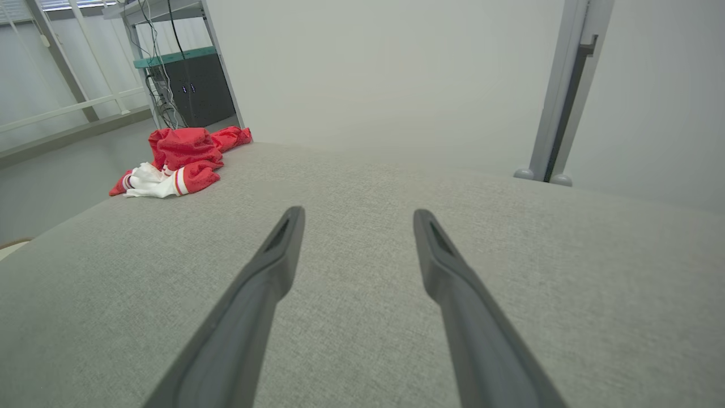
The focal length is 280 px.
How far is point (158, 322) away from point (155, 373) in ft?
0.14

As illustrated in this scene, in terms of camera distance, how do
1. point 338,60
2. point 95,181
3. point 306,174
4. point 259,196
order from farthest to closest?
point 95,181
point 338,60
point 306,174
point 259,196

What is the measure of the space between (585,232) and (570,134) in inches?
14.91

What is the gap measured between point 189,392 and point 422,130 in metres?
0.69

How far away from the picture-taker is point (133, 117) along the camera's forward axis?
7.477 feet

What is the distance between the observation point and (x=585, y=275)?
0.672ft

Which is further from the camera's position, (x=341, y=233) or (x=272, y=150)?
(x=272, y=150)

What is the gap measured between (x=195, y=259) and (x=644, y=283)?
1.237 feet

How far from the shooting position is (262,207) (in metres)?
0.33

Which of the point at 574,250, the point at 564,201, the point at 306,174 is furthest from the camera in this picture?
the point at 306,174

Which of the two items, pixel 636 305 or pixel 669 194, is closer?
pixel 636 305

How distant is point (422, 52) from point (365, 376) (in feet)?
2.05

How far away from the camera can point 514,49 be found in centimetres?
50.8

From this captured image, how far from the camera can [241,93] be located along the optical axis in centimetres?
99.5

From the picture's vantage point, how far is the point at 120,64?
233.8 centimetres

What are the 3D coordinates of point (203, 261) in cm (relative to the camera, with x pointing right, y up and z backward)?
(-15.0, -5.8, -26.2)

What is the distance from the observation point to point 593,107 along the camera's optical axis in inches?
19.17

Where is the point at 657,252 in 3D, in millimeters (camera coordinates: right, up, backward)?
(250, -44, -220)

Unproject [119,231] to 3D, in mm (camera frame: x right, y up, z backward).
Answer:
(-296, -38, -330)

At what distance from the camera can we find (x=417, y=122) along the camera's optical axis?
682 mm

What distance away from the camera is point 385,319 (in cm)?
19.0

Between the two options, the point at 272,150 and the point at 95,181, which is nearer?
the point at 272,150

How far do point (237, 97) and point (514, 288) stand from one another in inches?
42.48
